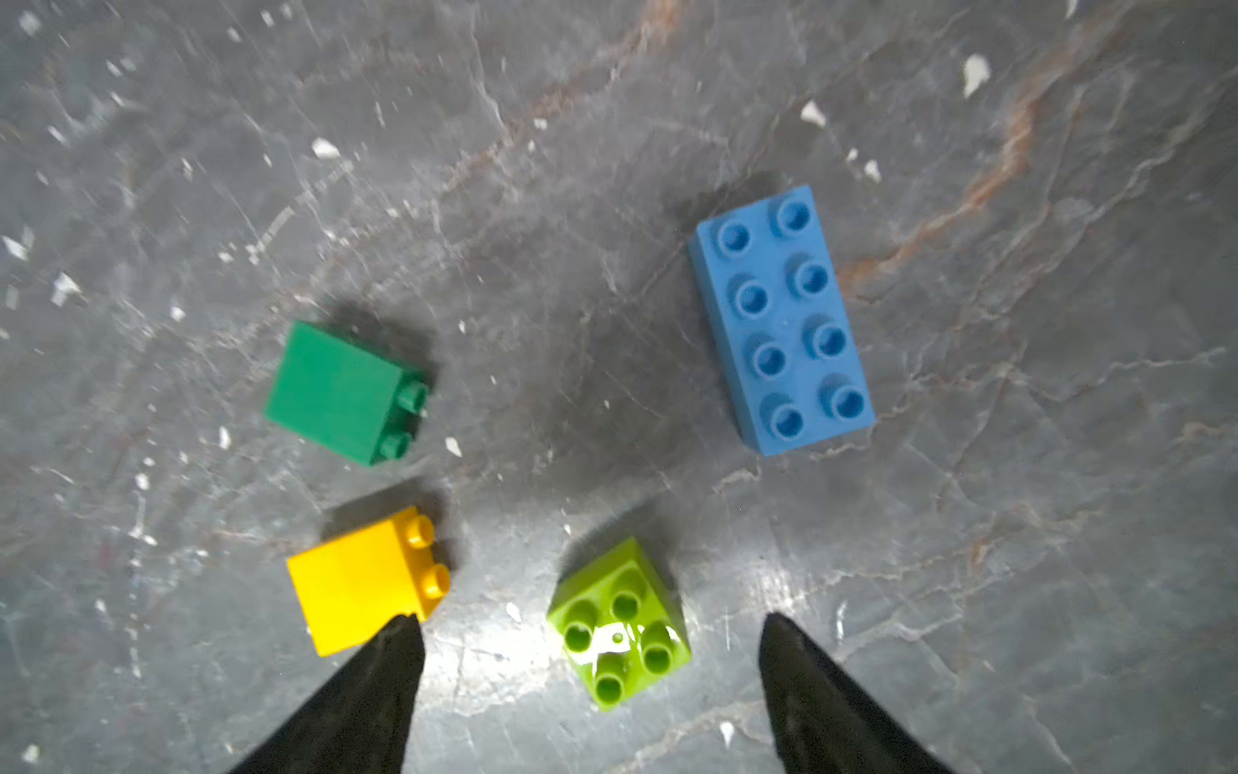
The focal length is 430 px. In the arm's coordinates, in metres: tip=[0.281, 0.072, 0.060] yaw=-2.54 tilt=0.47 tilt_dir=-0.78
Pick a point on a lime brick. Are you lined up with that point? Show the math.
Lime brick: pixel (620, 627)
Spot straight below the gripper: (609, 573)
Gap right in the picture ≈ 0.003 m
Gap up in the picture ≈ -0.013 m
Picture right, in the arm's axes = (cos(yaw), sin(yaw)) = (cos(-2.54), sin(-2.54)) = (-0.824, -0.566)
Picture up, in the arm's axes = (-sin(yaw), cos(yaw)) = (0.566, -0.824)
Move = gap right · picture right + gap up · picture up = 0.003 · (-0.824, -0.566) + (-0.013) · (0.566, -0.824) = (-0.010, 0.009) m
Goal = tip + move = (0.281, 0.072) + (-0.010, 0.009) = (0.271, 0.081) m
Distance to move = √((-0.010)² + 0.009²) = 0.013 m
Lined up (within 0.02 m)? 0.013 < 0.02, so yes
